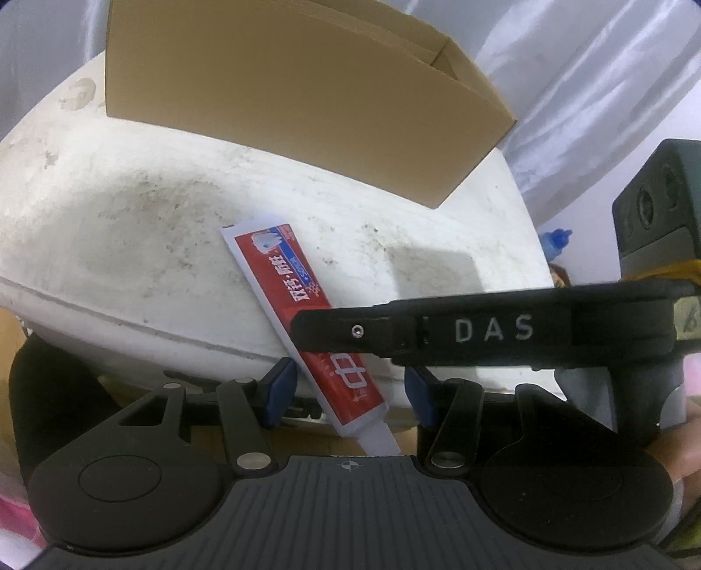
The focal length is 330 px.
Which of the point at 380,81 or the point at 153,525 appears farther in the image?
the point at 380,81

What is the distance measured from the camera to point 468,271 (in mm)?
261

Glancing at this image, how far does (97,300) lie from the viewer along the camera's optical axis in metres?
0.13

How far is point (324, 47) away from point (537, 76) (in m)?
0.50

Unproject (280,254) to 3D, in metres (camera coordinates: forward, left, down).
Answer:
(0.177, 0.039, -0.019)

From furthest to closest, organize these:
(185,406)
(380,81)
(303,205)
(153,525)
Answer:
(303,205) > (380,81) > (185,406) > (153,525)

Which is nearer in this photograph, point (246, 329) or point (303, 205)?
point (246, 329)

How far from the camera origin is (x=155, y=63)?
15.0 centimetres

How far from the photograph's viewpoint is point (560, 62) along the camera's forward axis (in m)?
0.42

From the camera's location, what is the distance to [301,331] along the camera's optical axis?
5.48 inches

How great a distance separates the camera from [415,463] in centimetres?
6.1

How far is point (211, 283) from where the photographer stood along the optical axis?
0.16 metres

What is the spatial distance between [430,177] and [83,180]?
0.26 metres

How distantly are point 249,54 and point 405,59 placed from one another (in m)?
0.10

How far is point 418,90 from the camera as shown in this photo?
0.18 meters

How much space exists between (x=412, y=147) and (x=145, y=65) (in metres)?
0.20

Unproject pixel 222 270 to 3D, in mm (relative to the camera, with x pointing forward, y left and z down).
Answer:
(171, 71, -10)

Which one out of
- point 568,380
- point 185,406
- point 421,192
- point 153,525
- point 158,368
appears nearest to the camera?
point 153,525

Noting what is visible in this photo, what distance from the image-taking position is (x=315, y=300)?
0.17m

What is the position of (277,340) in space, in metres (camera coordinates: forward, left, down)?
(0.167, 0.038, 0.027)

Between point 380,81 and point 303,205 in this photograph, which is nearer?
point 380,81

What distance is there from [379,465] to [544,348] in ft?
0.15

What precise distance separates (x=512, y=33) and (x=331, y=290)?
1.681 feet
